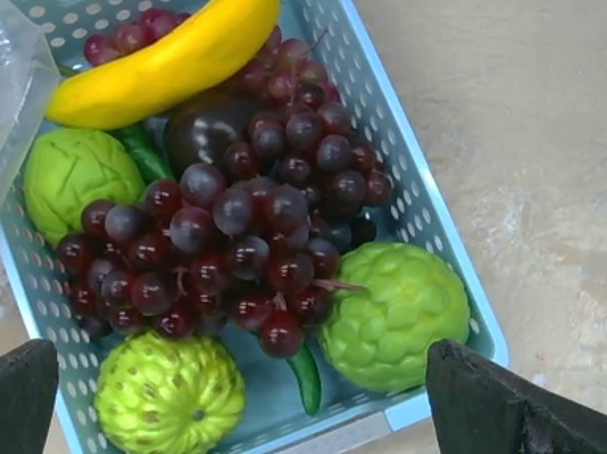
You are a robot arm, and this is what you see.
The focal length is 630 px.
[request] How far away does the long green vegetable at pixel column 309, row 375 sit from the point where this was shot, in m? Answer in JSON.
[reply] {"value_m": 0.335}
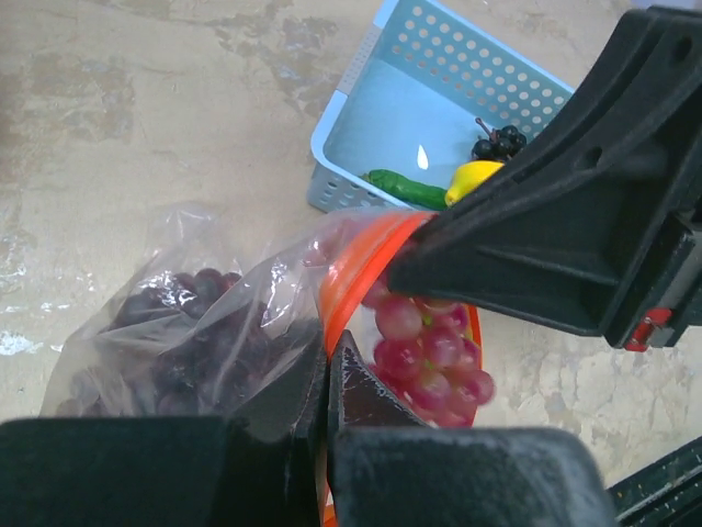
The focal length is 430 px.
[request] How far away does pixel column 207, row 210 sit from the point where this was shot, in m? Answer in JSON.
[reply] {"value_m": 0.351}
